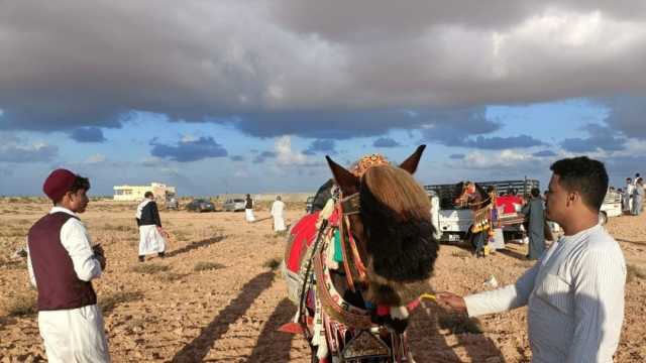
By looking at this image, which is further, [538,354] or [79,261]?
[79,261]

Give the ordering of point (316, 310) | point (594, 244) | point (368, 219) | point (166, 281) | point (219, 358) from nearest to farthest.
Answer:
point (594, 244) < point (368, 219) < point (316, 310) < point (219, 358) < point (166, 281)

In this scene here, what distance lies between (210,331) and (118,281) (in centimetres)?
451

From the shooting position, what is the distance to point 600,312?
1939mm

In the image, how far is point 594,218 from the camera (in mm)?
2141

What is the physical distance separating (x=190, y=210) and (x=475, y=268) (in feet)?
135

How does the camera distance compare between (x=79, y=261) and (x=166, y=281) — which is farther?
(x=166, y=281)

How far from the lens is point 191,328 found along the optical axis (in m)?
6.82

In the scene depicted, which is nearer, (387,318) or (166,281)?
(387,318)

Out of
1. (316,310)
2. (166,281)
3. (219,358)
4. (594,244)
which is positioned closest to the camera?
(594,244)

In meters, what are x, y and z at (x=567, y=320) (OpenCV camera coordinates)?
(1.05, 0.59, 2.10)

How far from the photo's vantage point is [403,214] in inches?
90.4

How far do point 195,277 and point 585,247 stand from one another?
9.68m

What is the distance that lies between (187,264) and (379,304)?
426 inches

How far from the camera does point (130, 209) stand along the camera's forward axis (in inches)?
2288

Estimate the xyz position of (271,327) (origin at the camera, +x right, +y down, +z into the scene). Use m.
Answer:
(-0.72, 2.02, 6.81)

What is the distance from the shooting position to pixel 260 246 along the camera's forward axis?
53.1 feet

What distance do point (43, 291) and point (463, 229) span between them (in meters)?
13.1

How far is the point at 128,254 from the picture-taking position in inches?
572

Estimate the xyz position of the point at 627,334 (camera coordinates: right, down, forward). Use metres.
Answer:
(3.84, 1.93, 6.20)

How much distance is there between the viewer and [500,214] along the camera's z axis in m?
14.0

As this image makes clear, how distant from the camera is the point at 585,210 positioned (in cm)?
214

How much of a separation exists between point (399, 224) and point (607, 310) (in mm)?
894
